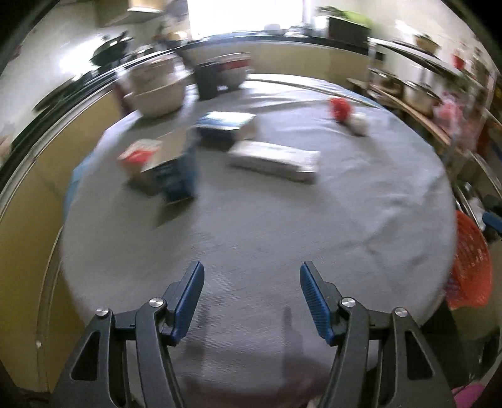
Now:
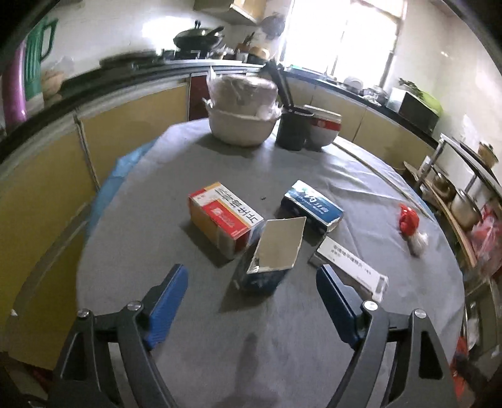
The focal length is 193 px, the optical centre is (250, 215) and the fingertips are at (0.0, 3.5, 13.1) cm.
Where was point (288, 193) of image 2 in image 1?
[200, 123]
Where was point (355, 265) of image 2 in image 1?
[275, 151]
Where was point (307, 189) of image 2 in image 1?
[219, 114]
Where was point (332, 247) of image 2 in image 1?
[247, 145]
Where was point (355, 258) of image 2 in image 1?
[275, 145]
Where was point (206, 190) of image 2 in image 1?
[128, 147]
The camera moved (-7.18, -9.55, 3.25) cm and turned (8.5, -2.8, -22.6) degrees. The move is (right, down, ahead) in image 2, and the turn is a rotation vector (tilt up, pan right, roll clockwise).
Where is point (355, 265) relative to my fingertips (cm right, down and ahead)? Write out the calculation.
In image 1: (275, 151)
Lens distortion: too large to triangulate
Depth ≈ 22.6 cm
Right of the camera ≈ 14.1 cm
Down from the camera ≈ 6.7 cm
From the fingertips = (right, down, depth) - fingertips = (14.1, 6.7, 22.6) - (0.0, 3.5, 13.1) = (14.1, 3.2, 9.5) cm
Is that point where the fingertips would close? no
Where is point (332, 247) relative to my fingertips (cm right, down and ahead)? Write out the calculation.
In image 1: (247, 145)
Lens distortion: too large to triangulate
Depth ≈ 24.2 cm
Right of the camera ≈ 11.1 cm
Down from the camera ≈ 4.4 cm
From the fingertips = (right, down, depth) - fingertips = (11.1, 4.4, 24.2) - (0.0, 3.5, 13.1) = (11.1, 0.9, 11.1) cm
Is that point where the fingertips would close? no
